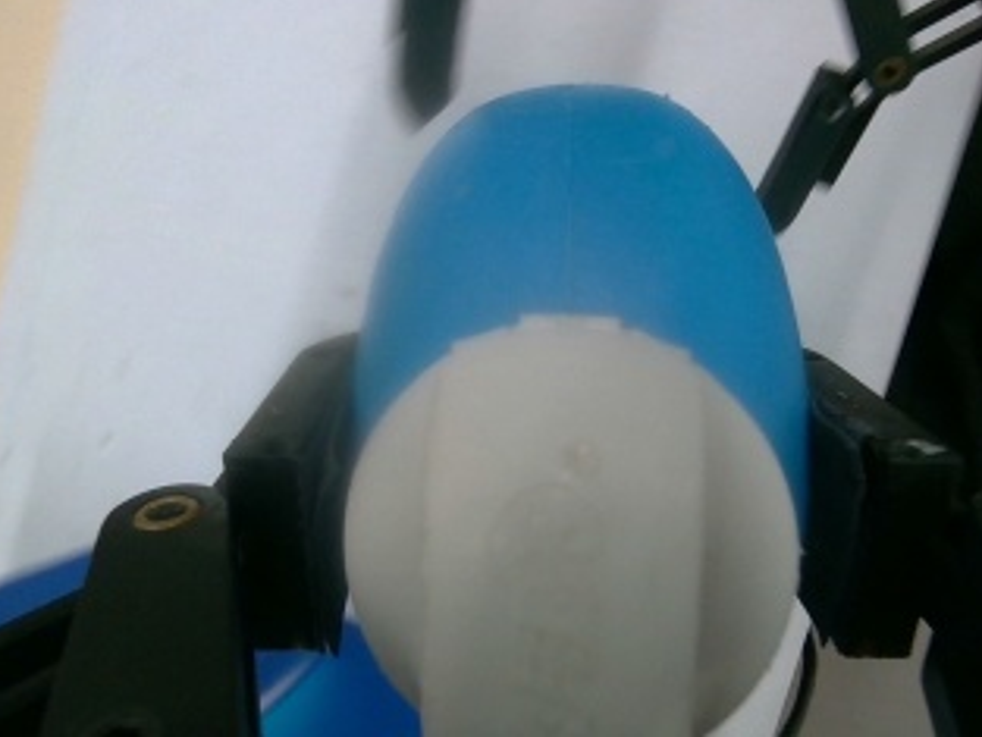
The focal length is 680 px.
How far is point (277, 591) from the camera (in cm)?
7.5
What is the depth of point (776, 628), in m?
0.07
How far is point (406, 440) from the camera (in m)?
0.07
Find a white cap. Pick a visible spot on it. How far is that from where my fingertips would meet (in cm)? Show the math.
Where the fingertips would meet: pixel (545, 406), depth ≈ 11.4 cm
White cap: pixel (572, 550), depth ≈ 5.9 cm
Forward = object depth − fingertip depth = 5.9 − 11.4 = -5.5 cm
Right of the fingertips ≈ -0.2 cm
Down from the fingertips ≈ 0.9 cm
Distance = √(forward² + right² + down²) = √((-5.5)² + (-0.2)² + 0.9²) = 5.6 cm
